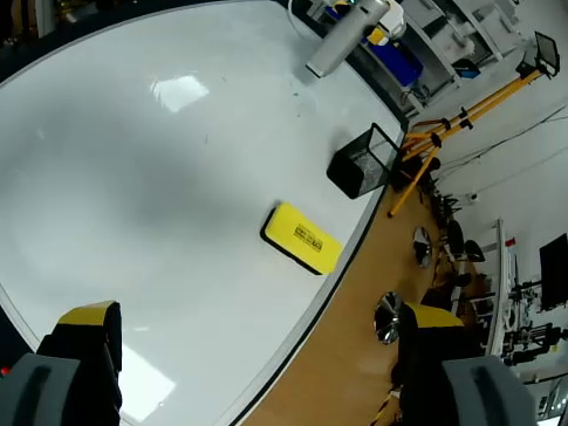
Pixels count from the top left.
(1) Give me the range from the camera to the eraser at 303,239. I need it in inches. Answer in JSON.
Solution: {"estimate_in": 12.1}
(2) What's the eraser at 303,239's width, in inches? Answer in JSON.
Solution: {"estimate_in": 2.1}
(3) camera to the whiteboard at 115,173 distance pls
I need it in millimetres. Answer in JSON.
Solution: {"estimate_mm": 252}
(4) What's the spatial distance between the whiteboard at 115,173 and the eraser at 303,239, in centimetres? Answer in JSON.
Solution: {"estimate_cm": 24.5}
